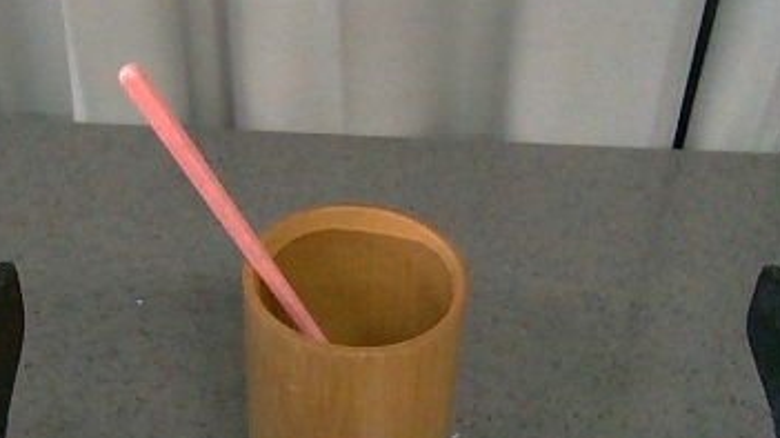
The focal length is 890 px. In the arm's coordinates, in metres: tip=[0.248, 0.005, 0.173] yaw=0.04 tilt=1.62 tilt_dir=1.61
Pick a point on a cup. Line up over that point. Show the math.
Cup: at (352, 412)
Where the gripper would land: below the image
Error right in the image ≈ 0.005 m
Error up in the image ≈ 0.141 m
Image right, in the arm's axes = (cos(yaw), sin(yaw)) = (cos(0.04), sin(0.04)) = (0.999, 0.040)
Image up, in the arm's axes = (-sin(yaw), cos(yaw)) = (-0.040, 0.999)
Move = error right × image right + error up × image up = 0.005 × (0.999, 0.040) + 0.141 × (-0.040, 0.999) = (-0.001, 0.141) m
New position = tip + move = (0.248, 0.005) + (-0.001, 0.141) = (0.247, 0.146) m
Length of the move = √((-0.001)² + 0.141²) = 0.141 m
Lined up before moving (within 0.02 m)? 0.141 ≥ 0.02, so no
